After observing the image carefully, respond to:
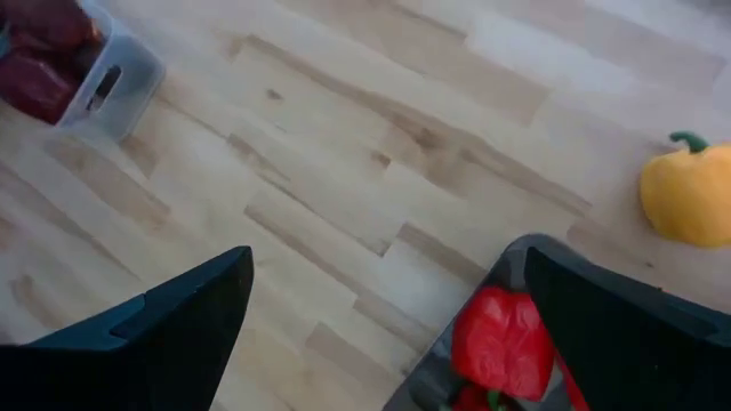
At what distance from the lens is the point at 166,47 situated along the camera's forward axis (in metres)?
0.454

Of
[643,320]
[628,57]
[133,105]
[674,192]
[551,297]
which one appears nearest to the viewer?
[643,320]

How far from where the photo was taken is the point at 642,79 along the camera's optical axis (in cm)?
33.1

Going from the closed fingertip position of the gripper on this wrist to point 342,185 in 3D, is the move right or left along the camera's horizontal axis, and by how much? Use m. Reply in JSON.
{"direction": "left", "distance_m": 0.035}

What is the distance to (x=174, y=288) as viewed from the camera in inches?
3.05

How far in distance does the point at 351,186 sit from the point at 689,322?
0.329 m

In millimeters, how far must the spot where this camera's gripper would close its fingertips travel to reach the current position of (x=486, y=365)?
201

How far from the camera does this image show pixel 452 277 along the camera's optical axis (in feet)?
1.152

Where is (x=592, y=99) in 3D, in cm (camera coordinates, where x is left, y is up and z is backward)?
(-20.9, 9.8, -33.9)

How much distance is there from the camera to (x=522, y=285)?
283 mm

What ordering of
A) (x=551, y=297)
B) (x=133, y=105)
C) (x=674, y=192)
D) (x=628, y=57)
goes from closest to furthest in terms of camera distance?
(x=551, y=297) → (x=674, y=192) → (x=628, y=57) → (x=133, y=105)

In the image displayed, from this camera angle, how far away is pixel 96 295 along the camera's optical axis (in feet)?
1.441

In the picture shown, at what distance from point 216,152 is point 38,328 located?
1.040ft

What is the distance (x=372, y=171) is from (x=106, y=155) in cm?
33.9

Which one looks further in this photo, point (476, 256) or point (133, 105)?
point (133, 105)

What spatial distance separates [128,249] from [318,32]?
0.334 m

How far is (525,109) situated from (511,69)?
0.043m

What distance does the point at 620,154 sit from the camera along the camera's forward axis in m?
0.329

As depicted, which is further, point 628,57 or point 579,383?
point 628,57

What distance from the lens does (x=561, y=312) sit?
9.2 cm

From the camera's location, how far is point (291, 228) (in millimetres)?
392

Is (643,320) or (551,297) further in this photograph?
(551,297)

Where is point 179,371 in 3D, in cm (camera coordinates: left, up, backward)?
(3.6, -3.2, -7.1)

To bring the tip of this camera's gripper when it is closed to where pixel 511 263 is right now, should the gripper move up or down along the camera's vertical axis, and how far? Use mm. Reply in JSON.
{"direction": "down", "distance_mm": 26}

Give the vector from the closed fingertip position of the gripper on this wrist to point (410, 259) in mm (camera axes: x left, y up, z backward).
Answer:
(-33, -33, -252)

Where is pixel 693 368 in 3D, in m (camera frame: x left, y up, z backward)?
(-0.054, -0.026, -0.060)

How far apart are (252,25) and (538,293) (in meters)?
0.438
